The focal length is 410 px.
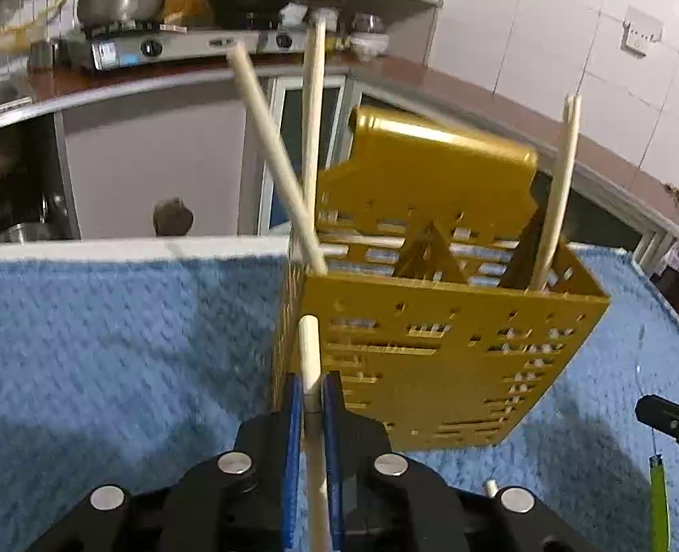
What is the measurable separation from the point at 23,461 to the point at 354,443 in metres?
0.206

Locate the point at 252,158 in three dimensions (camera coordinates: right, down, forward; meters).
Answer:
(-0.264, -0.361, 1.202)

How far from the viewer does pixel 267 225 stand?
137.5cm

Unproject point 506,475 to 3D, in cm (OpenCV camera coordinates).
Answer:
(11.0, 12.7, 22.5)

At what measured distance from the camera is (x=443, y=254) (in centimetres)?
20.8

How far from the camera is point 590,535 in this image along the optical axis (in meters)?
0.192

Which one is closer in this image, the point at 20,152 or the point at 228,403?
the point at 228,403

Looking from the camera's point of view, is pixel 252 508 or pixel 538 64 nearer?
pixel 252 508

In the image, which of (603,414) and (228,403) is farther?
(603,414)

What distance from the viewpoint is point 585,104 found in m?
1.234

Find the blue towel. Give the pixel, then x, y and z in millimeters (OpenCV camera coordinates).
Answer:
(14, 380), at (-208, 67, 195)

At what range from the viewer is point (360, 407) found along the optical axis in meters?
0.192

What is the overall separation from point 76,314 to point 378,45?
1691 mm

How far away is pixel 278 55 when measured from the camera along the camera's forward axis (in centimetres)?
108.8

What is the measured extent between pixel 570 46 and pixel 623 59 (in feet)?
0.712

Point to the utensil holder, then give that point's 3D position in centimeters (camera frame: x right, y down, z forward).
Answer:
(450,340), at (4.7, 2.7, 16.7)

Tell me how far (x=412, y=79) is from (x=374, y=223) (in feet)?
3.971

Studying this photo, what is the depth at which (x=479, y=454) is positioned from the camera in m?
0.236

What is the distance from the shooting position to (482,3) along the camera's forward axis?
1.313m
